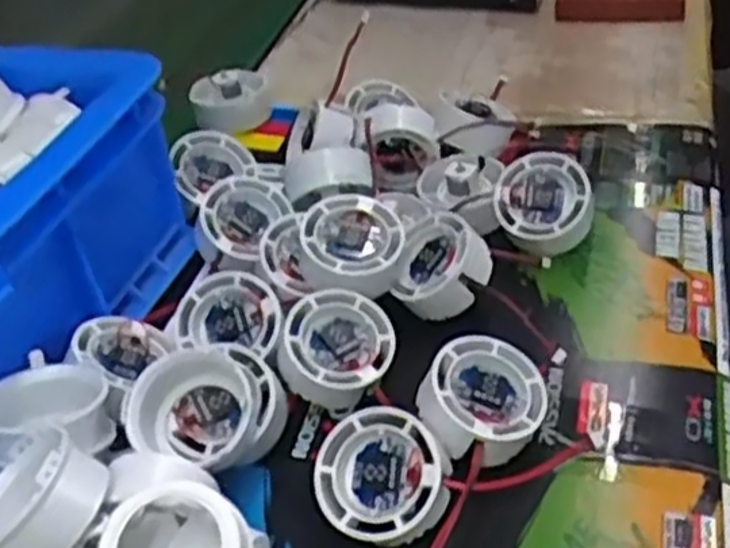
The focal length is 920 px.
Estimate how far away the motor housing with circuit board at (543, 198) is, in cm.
52.9
